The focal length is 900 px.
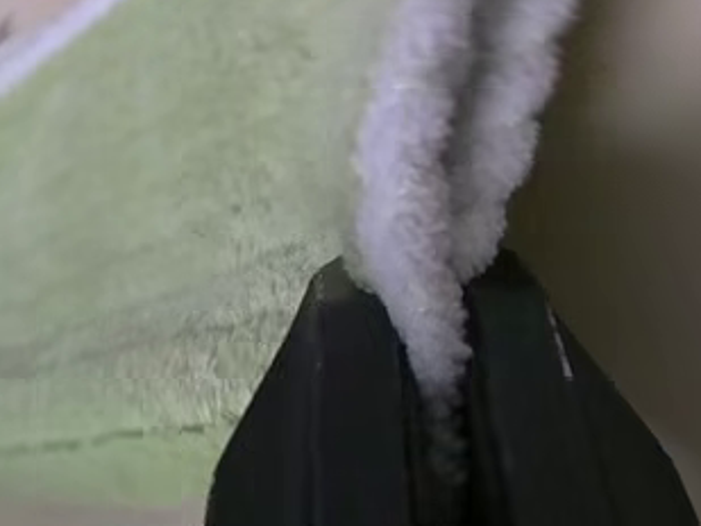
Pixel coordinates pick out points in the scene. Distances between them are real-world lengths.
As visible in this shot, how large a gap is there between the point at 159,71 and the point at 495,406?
0.329ft

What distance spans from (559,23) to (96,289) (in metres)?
0.096

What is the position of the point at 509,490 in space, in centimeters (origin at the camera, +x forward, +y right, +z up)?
(6.4, 1.1, -1.6)

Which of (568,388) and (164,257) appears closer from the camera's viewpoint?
(568,388)

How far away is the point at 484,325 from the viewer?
72mm

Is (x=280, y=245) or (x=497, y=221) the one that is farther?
(x=280, y=245)

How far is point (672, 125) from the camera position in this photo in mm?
87

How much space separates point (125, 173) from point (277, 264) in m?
0.051

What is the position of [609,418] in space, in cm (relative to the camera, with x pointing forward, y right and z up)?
(6.8, 1.9, -1.1)

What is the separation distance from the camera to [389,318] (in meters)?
0.073

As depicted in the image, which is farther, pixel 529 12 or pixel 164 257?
pixel 164 257

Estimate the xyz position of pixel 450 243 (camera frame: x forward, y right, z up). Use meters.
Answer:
(0.077, 0.008, 0.002)

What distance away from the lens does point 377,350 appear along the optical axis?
2.76 inches

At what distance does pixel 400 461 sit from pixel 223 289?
6.2 cm

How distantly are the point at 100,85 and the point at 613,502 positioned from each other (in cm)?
12.9

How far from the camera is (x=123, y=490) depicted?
0.137 meters

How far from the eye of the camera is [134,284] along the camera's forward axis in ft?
0.468

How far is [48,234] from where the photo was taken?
17.2cm

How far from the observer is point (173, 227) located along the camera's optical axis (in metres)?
0.136

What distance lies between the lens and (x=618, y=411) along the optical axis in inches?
2.70
